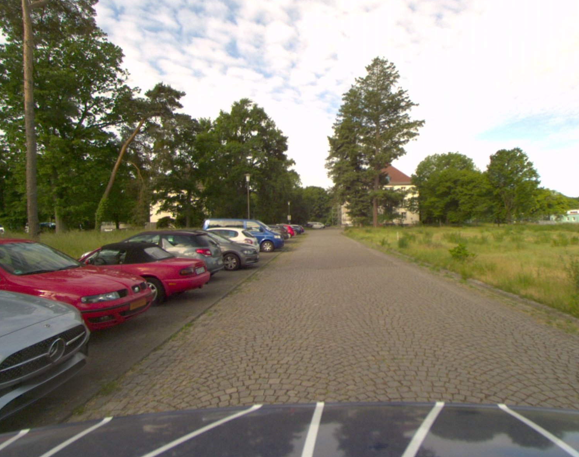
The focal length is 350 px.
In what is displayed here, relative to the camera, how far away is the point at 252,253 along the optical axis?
12.9 m

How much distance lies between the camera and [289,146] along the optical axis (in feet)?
241

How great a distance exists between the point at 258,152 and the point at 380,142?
23.0m

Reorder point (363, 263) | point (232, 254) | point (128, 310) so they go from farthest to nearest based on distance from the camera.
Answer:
point (363, 263), point (232, 254), point (128, 310)

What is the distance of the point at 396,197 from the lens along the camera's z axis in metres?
56.2

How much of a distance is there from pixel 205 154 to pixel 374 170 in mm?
29259

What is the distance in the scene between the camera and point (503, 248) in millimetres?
15971

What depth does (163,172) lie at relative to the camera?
47646mm

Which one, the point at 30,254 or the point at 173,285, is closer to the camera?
the point at 30,254

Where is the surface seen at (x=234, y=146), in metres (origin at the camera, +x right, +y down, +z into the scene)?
(-9.73, -15.08, 66.19)

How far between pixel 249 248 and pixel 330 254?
19.1ft

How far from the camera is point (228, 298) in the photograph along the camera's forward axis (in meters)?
8.54

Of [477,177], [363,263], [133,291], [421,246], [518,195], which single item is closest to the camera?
[133,291]

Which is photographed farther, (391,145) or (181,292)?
(391,145)

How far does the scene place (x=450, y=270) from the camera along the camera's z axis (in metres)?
10.5

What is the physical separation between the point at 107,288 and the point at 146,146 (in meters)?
44.9

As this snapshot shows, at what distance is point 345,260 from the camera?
14.6 meters

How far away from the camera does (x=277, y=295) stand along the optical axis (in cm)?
853

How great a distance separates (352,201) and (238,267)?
50.5 m

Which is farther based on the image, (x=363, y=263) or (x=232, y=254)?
(x=363, y=263)

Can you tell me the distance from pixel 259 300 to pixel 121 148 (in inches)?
2050

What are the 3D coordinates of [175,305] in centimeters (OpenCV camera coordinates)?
(-245, 168, 803)

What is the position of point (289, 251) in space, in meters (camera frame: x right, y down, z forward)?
(0.13, 1.45, 22.20)
